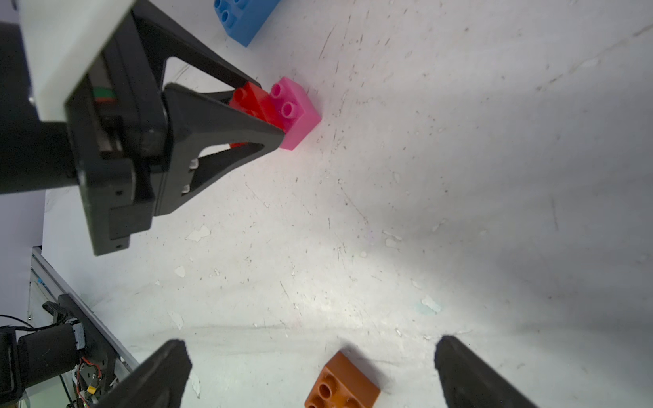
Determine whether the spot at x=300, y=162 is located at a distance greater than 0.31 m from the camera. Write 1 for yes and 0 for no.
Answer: 0
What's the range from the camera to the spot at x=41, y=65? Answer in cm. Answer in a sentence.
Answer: Relative to the camera, the spot at x=41, y=65 sits at a depth of 7.6 cm.
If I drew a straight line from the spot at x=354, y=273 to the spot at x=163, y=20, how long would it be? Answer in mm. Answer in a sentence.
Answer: In the real scene, the spot at x=354, y=273 and the spot at x=163, y=20 are separated by 172 mm, point to point.
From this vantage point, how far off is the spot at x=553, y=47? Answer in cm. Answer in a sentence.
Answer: From where the picture was taken, the spot at x=553, y=47 is about 12.8 cm away.
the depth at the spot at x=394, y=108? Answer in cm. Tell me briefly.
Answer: The spot at x=394, y=108 sits 16.2 cm from the camera.
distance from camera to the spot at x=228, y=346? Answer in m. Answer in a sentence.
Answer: The z-distance from the camera to the spot at x=228, y=346 is 0.229 m.
